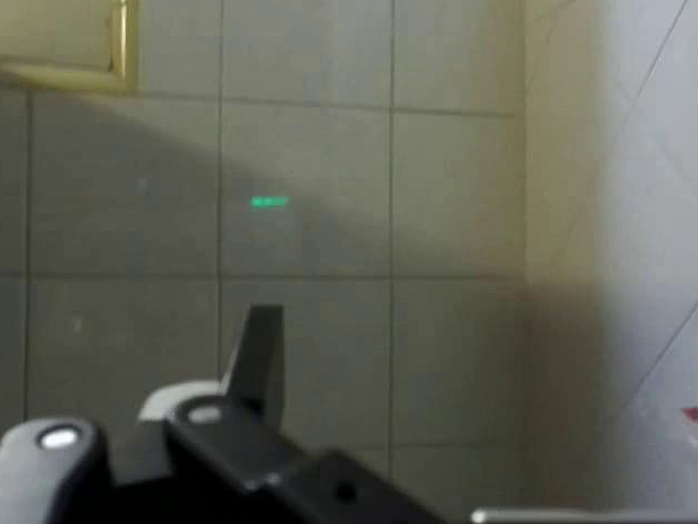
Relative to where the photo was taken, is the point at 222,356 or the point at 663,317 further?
the point at 222,356

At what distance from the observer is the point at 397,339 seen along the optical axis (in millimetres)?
520

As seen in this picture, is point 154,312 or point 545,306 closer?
point 154,312

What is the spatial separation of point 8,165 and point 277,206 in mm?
157

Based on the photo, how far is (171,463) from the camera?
112 millimetres

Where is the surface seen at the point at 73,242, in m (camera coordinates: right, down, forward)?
(-0.160, -0.011, 0.469)

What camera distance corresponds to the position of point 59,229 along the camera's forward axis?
467 millimetres

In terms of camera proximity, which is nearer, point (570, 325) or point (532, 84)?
point (570, 325)

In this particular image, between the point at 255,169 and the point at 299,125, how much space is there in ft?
0.13

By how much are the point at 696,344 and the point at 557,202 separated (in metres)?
0.15

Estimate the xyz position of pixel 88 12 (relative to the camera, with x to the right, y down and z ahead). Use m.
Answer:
(-0.155, -0.148, 0.478)

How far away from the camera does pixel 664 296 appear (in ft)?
1.31

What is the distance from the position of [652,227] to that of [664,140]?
43 millimetres

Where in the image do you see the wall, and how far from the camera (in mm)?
[305,185], 504 mm

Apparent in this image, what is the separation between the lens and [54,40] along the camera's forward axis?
18.60 inches

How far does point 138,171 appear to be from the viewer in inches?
18.81

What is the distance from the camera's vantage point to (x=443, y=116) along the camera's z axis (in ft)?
1.73

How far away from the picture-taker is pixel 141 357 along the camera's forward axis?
1.572ft
